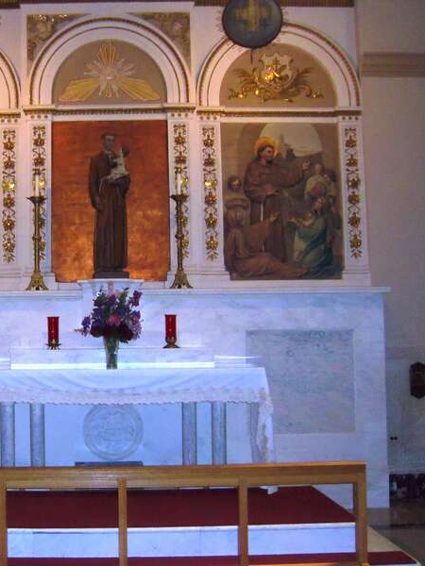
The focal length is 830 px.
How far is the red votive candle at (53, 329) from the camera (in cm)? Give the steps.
Edges: (53, 316), (53, 346)
Real size: about 25.6 cm
Size in the image = 346 - 316 = 30 px
Depth = focal length * real size / size in the image = 830 * 25.6 / 30 = 708.3 cm
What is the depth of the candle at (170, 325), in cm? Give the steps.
Edges: (170, 313), (171, 338)
Real size: about 20.9 cm
Size in the image = sqrt((171 - 170)^2 + (338 - 313)^2) = 25 px
Depth = focal length * real size / size in the image = 830 * 20.9 / 25 = 693.9 cm
